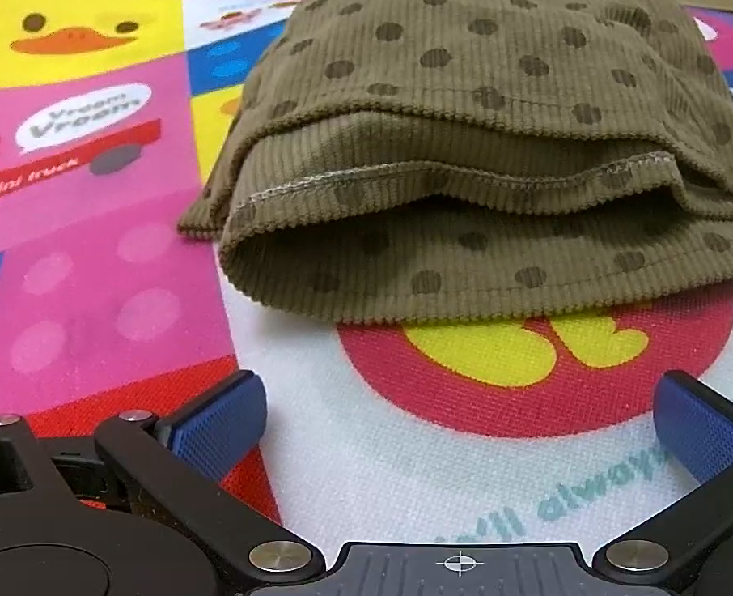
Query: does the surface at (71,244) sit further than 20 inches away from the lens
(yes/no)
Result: no
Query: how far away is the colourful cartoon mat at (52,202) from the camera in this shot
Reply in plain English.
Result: The depth at the colourful cartoon mat at (52,202) is 9.7 inches.
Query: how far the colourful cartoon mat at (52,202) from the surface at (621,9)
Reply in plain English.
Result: Measured point to point, the colourful cartoon mat at (52,202) and the surface at (621,9) are 10.3 inches apart.
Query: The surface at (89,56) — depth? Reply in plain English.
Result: The photo places the surface at (89,56) at a depth of 15.6 inches.
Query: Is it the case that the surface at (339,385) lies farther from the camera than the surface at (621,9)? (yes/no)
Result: no
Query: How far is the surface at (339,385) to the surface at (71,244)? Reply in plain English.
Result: Taking depth into account, the surface at (339,385) and the surface at (71,244) are 5.2 inches apart.
